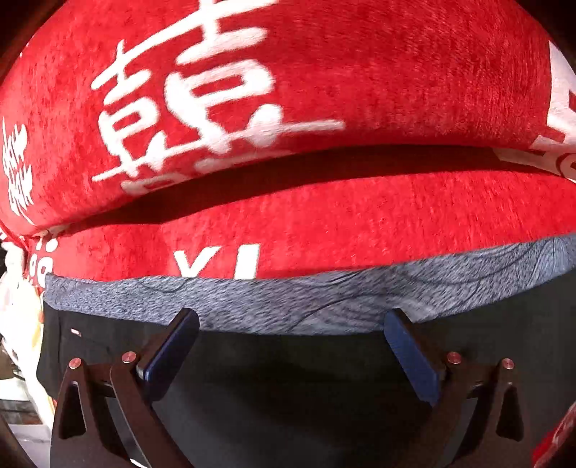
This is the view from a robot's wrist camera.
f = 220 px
Guess how far the spot at (170, 221) is from the lens. Give it in mm.
Answer: ~210 mm
Guess how far the spot at (178, 360) is from the lens. Give it in mm.
Answer: ~80 mm
Guess how far the spot at (361, 279) is from the lens. Give it in mm.
Answer: ~109 mm
